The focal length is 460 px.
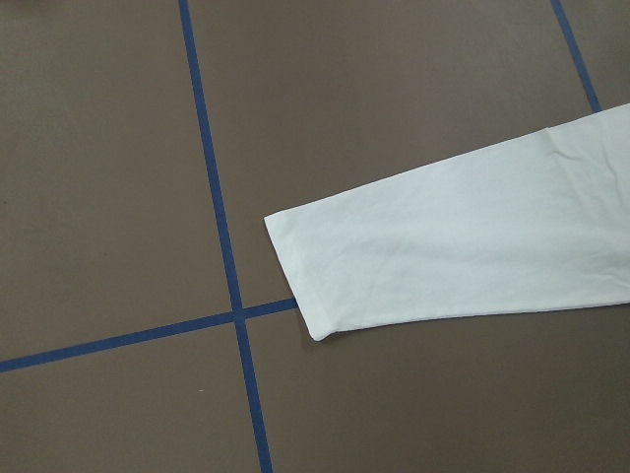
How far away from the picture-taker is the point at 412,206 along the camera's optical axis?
0.452 metres

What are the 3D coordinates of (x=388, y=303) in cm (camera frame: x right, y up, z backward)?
(6.9, -6.0, -43.2)

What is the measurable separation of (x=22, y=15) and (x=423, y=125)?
17.92 inches

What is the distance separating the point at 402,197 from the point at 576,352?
21.6 centimetres

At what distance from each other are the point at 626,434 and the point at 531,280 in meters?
0.158

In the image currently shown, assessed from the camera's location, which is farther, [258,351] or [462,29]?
[462,29]

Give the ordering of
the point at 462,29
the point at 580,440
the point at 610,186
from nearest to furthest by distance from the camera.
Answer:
the point at 580,440
the point at 610,186
the point at 462,29

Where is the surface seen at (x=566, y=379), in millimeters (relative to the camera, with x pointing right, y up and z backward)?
(230, -129, -418)

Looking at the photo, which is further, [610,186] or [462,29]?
[462,29]

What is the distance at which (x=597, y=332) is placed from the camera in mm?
427

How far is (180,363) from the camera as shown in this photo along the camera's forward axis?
0.424 meters

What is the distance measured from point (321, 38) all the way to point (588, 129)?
29.2 centimetres

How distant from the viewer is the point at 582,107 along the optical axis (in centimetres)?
47.2

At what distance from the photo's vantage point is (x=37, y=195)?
1.504ft

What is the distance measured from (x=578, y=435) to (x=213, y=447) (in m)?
0.327

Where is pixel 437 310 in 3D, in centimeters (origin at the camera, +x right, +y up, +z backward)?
(11.5, -6.7, -43.0)

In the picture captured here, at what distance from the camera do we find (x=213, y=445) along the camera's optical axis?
0.409 meters

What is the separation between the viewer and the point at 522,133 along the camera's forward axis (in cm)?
46.7

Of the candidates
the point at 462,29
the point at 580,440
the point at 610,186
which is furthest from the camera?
the point at 462,29

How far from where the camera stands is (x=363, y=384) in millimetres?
418

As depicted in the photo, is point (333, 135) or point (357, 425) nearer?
point (357, 425)

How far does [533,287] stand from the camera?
434 millimetres

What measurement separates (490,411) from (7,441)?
0.438 meters
